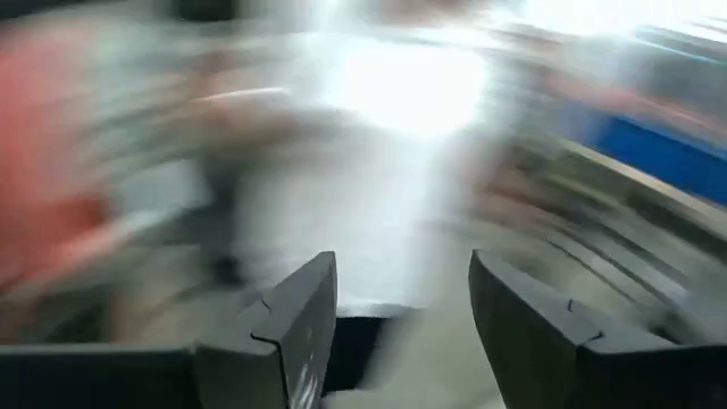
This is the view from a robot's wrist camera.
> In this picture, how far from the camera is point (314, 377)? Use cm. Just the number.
8.0
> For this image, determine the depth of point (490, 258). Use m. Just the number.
0.099
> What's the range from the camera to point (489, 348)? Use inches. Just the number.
3.5
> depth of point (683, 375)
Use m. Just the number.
0.041
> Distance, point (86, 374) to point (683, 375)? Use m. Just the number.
0.063
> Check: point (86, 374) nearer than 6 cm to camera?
yes
